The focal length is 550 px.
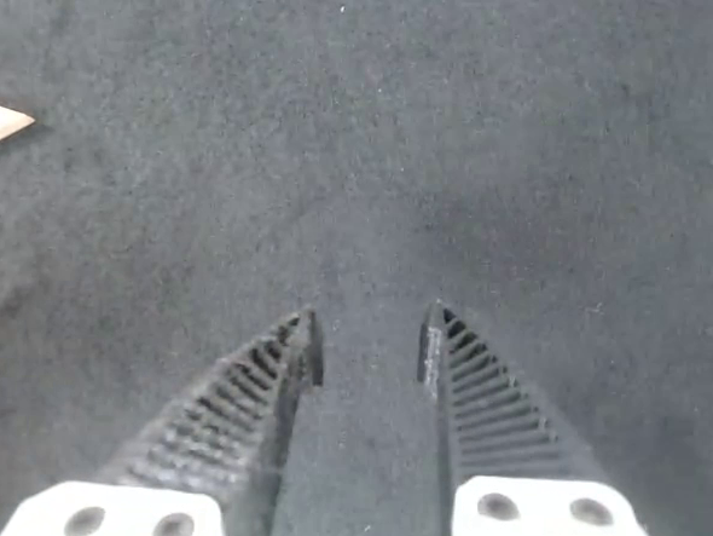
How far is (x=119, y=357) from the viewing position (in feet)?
0.624

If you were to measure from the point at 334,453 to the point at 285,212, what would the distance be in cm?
8.5

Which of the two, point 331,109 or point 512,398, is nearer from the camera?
point 512,398

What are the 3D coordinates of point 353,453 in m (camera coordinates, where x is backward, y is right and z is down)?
(-0.190, -0.001, 0.063)

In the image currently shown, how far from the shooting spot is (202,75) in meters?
0.194

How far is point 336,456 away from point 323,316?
48 millimetres

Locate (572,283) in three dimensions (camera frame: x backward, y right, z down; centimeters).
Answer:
(-19.3, 7.6, 0.5)

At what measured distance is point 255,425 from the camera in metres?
0.095

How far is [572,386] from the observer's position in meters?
0.192

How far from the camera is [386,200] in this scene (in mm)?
193

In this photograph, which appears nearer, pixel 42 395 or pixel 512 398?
pixel 512 398

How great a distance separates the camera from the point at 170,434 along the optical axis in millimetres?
90

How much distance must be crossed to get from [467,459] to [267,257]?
0.121m

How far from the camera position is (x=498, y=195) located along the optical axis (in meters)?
0.194

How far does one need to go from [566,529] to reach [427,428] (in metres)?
0.119

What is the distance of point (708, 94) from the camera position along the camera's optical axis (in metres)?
0.197

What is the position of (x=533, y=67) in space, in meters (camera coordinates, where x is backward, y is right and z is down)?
(-0.196, 0.064, -0.072)

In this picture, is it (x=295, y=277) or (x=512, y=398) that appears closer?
(x=512, y=398)

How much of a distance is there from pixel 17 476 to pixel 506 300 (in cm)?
17.8

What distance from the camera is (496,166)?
19.4cm

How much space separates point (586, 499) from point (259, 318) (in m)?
0.132
